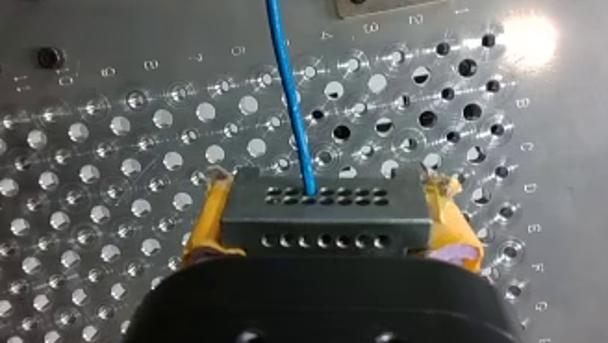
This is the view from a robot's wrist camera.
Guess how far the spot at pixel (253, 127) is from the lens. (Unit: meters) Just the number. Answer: 0.28
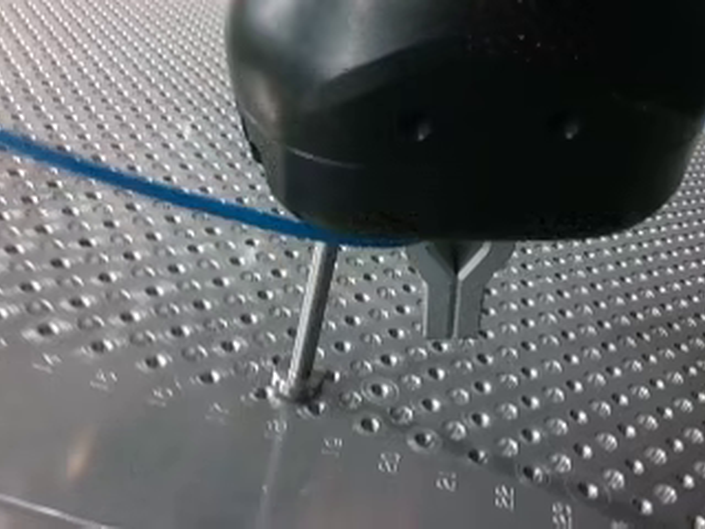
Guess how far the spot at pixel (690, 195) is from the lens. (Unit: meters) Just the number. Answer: 0.54
